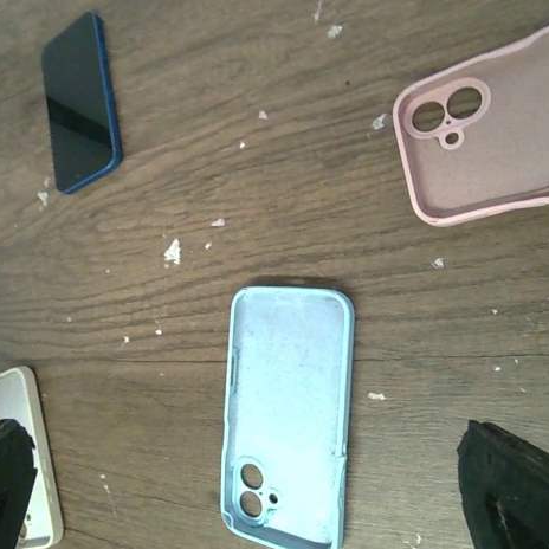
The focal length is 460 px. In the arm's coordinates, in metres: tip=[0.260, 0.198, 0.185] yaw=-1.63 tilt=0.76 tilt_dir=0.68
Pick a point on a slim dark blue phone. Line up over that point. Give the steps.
Slim dark blue phone: at (81, 103)
Going straight down, the gripper lands at: (422, 376)
Gap right in the image ≈ -0.260 m
Gap up in the image ≈ 0.210 m
Image right, in the arm's axes = (cos(yaw), sin(yaw)) = (cos(-1.63), sin(-1.63)) = (-0.059, -0.998)
Image up, in the arm's axes = (-sin(yaw), cos(yaw)) = (0.998, -0.059)
Move = gap right * image right + gap up * image up = -0.260 * (-0.059, -0.998) + 0.210 * (0.998, -0.059) = (0.225, 0.247) m
Goal = tip + move = (0.260, 0.198) + (0.225, 0.247) = (0.485, 0.445) m
Length of the move = sqrt(0.225^2 + 0.247^2) = 0.334 m
Lined up already (within 0.02 m)? 0.334 >= 0.02, so no
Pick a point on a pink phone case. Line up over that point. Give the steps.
Pink phone case: at (512, 130)
Going straight down, the gripper lands at: (422, 376)
Gap right in the image ≈ 0.046 m
Gap up in the image ≈ 0.120 m
Image right, in the arm's axes = (cos(yaw), sin(yaw)) = (cos(-1.63), sin(-1.63)) = (-0.059, -0.998)
Image up, in the arm's axes = (-sin(yaw), cos(yaw)) = (0.998, -0.059)
Move = gap right * image right + gap up * image up = 0.046 * (-0.059, -0.998) + 0.120 * (0.998, -0.059) = (0.117, -0.053) m
Goal = tip + move = (0.260, 0.198) + (0.117, -0.053) = (0.377, 0.145) m
Length of the move = sqrt(0.117^2 + (-0.053)^2) = 0.128 m
Lined up already (within 0.02 m)? 0.128 >= 0.02, so no
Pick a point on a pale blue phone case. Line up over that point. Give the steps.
Pale blue phone case: at (288, 420)
Going straight down, the gripper lands at: (422, 376)
Gap right in the image ≈ -0.075 m
Gap up in the image ≈ -0.030 m
Image right, in the arm's axes = (cos(yaw), sin(yaw)) = (cos(-1.63), sin(-1.63)) = (-0.059, -0.998)
Image up, in the arm's axes = (-sin(yaw), cos(yaw)) = (0.998, -0.059)
Move = gap right * image right + gap up * image up = -0.075 * (-0.059, -0.998) + (-0.030) * (0.998, -0.059) = (-0.026, 0.077) m
Goal = tip + move = (0.260, 0.198) + (-0.026, 0.077) = (0.234, 0.275) m
Length of the move = sqrt((-0.026)^2 + 0.077^2) = 0.081 m
Lined up already (within 0.02 m)? 0.081 >= 0.02, so no
